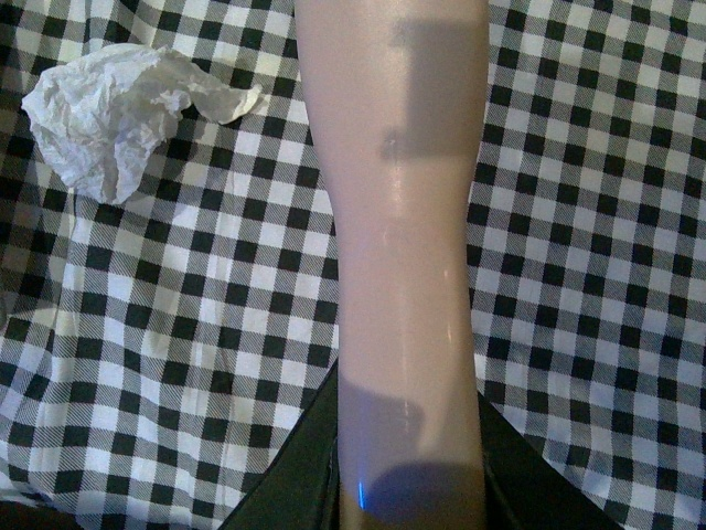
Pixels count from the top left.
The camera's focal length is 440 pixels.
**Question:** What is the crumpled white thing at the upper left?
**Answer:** It looks like a crumpled tissue or paper towel.

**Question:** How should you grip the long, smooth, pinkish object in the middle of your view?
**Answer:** Close your grip around its narrower section, firmly enough that its smooth, shiny surface doesn't slip.

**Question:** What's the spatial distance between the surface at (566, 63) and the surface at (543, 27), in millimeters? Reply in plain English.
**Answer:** It's about 22 mm.

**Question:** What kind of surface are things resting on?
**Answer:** A black-and-white checkered cloth

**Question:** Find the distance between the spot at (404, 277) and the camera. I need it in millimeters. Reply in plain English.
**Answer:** Roughly 75 mm.

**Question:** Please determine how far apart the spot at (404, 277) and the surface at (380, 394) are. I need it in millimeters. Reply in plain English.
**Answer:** About 20 mm apart.

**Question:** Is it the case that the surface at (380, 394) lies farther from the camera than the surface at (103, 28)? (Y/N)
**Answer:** N

